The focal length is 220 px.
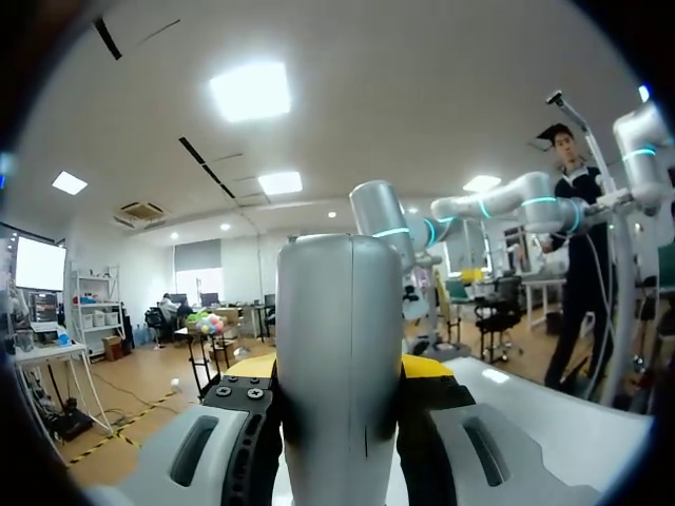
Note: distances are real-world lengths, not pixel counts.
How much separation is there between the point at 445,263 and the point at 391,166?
3.014 metres

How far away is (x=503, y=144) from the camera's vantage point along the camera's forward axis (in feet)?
7.377

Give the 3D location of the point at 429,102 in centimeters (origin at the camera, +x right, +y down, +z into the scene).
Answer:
(84.6, -154.3, 165.7)

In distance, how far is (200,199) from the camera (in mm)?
3022

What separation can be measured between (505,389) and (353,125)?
94.98 inches

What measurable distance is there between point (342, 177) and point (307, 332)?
11.265 ft

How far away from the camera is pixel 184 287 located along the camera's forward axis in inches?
167.93

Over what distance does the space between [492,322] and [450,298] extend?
570 millimetres

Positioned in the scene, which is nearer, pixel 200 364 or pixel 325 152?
pixel 200 364

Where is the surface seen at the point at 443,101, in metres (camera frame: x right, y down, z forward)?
(0.984, -1.561, 1.614)

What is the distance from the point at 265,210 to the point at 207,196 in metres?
1.161

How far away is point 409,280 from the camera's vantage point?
412 mm

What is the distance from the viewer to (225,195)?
10.227 feet

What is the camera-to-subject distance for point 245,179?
2790 mm

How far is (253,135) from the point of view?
190.0 cm

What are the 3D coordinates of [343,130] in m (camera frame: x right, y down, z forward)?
(0.004, -1.393, 2.092)

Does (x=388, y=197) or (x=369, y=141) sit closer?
(x=388, y=197)

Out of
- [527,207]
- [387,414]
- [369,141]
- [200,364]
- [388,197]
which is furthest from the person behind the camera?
[369,141]

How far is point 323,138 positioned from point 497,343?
322.5 cm

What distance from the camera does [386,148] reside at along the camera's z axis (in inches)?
98.59

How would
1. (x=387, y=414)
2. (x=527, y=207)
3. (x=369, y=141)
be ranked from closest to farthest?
(x=387, y=414) < (x=527, y=207) < (x=369, y=141)

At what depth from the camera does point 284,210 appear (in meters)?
4.046
